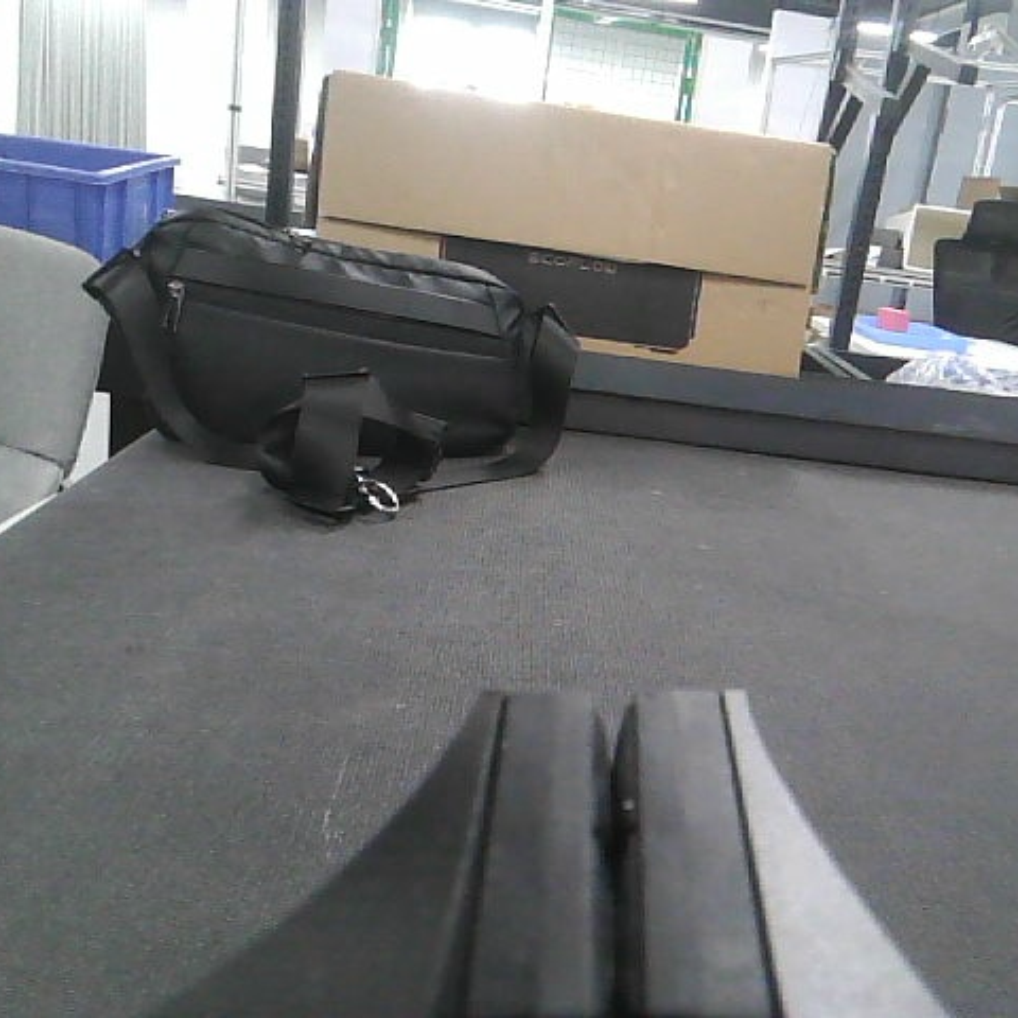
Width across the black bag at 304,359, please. Looks like 12.7 inches.
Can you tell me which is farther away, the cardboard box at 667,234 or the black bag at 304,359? That's the cardboard box.
